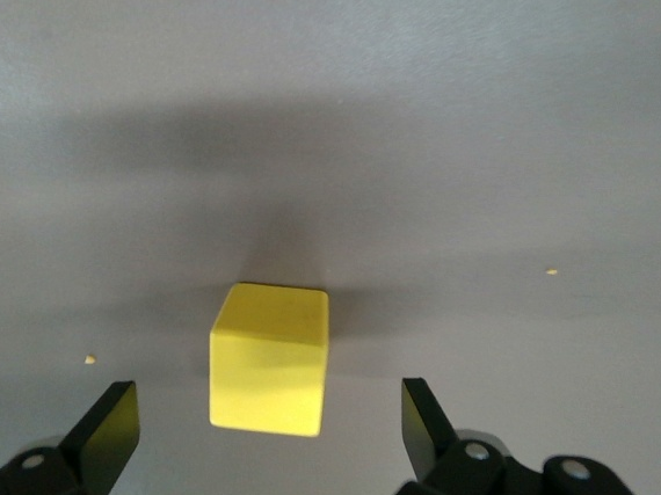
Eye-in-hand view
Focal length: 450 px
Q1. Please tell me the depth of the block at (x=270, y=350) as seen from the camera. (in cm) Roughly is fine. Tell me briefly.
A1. 19cm, roughly.

